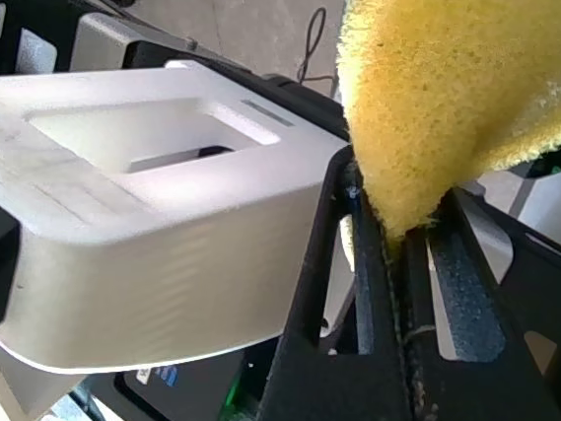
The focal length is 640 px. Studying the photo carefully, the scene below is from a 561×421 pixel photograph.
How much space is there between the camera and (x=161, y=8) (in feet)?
5.571

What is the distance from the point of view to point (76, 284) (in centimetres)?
22.7

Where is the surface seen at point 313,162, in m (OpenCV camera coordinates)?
(0.019, -0.028, 0.365)

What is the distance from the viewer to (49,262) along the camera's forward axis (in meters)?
0.222

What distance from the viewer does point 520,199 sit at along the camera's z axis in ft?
3.565

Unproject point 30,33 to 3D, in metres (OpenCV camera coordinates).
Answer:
(-0.210, -0.150, 0.542)

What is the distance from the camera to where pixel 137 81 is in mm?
393

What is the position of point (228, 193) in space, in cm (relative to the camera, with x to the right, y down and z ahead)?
(-2.3, -0.8, 29.0)

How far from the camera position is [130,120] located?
1.191 ft

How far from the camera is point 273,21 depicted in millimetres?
1494

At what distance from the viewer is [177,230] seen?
254 millimetres

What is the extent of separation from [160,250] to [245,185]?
7.0 cm

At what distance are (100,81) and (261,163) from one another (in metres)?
0.109

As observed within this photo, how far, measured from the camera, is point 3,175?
0.795 feet

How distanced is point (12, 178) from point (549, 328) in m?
0.290
